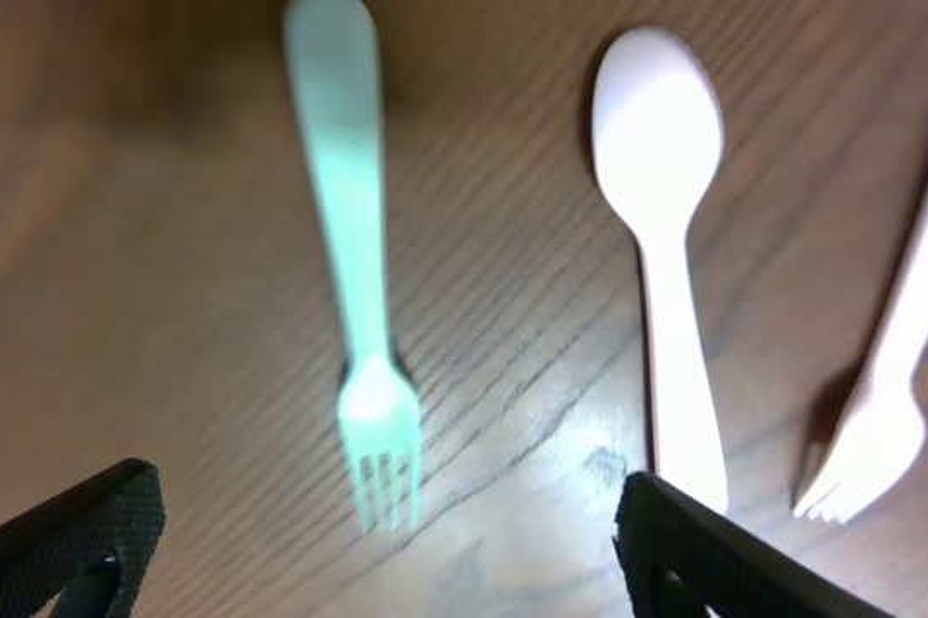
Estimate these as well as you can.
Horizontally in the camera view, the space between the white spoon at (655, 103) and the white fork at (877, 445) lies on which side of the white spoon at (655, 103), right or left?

right

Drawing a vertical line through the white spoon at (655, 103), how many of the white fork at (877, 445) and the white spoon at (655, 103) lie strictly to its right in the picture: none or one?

one

